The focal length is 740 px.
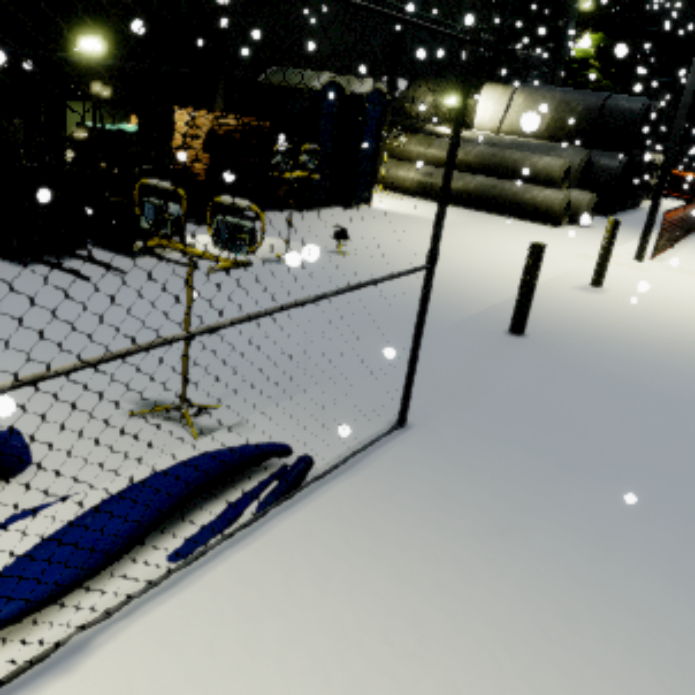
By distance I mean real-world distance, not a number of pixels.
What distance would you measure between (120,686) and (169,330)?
549 cm

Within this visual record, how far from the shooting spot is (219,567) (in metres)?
4.07

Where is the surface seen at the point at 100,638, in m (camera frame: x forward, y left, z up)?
(3.42, 1.19, -1.41)

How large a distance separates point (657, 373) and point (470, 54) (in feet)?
16.4

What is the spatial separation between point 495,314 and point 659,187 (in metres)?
7.64

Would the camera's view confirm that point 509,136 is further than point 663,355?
Yes

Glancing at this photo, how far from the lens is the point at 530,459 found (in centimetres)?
603

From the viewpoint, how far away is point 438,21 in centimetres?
2479

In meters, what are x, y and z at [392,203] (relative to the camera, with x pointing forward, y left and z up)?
(20.84, -1.23, 3.90)

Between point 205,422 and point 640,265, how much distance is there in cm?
1242

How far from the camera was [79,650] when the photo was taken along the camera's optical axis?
10.9 feet

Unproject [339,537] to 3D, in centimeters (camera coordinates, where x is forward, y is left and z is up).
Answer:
(454, 5, -120)

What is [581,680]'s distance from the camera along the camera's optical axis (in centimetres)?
363

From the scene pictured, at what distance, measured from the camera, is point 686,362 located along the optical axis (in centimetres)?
942

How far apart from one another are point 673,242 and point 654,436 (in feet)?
44.8

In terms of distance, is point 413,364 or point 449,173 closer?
point 449,173

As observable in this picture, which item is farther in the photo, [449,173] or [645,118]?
[645,118]

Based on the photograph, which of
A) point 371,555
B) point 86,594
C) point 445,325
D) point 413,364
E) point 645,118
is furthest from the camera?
point 645,118

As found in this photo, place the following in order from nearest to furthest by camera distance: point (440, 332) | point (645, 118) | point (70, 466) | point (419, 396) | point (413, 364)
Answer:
point (70, 466)
point (413, 364)
point (419, 396)
point (440, 332)
point (645, 118)

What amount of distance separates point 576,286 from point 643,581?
8.98 m

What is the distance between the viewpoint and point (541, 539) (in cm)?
486

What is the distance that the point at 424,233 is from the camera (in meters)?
16.9

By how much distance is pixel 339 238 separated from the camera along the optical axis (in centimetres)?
1335
